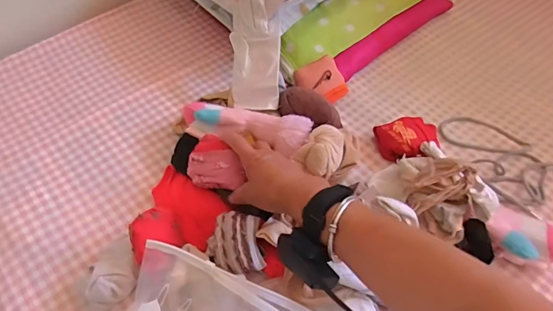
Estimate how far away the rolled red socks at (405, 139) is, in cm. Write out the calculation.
Endpoints: (376, 145), (437, 130)
Physical span ≈ 9.8 cm
Span in pixels = sqrt((437 - 376)^2 + (145 - 130)^2) = 63 px
Focal length ≈ 390 px
Distance = focal length * physical span / span in pixels = 390 * 9.8 / 63 = 60.7 cm
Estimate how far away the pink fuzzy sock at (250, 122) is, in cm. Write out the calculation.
Endpoints: (183, 117), (309, 134)
Physical span ≈ 18.7 cm
Span in pixels = sqrt((309 - 183)^2 + (134 - 117)^2) = 127 px
Distance = focal length * physical span / span in pixels = 390 * 18.7 / 127 = 57.4 cm
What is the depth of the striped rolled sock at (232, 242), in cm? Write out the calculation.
Endpoints: (234, 211), (234, 274)
Physical span ≈ 7.8 cm
Span in pixels = 274 - 211 = 63 px
Distance = focal length * physical span / span in pixels = 390 * 7.8 / 63 = 48.3 cm
